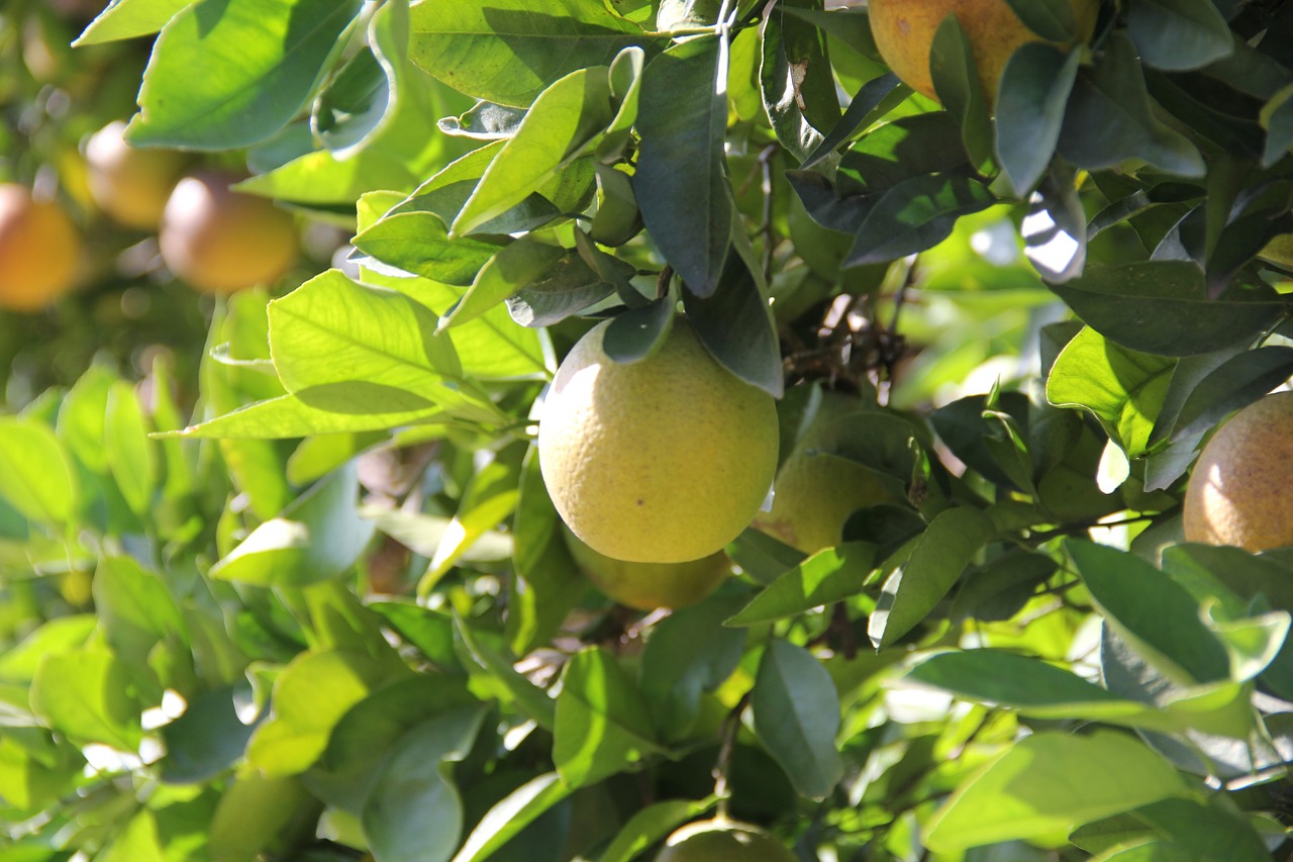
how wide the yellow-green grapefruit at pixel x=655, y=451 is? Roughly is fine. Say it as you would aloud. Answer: Eight centimetres
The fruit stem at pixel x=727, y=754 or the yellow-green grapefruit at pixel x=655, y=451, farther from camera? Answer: The fruit stem
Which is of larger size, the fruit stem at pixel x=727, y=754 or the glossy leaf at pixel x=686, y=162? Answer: The glossy leaf
